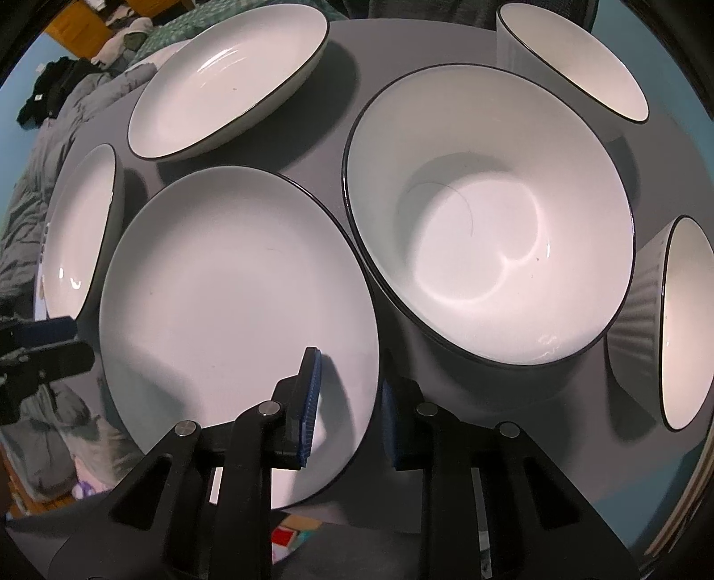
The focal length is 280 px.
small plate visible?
Yes

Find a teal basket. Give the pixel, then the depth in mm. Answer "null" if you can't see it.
null

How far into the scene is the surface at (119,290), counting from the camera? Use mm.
147 millimetres

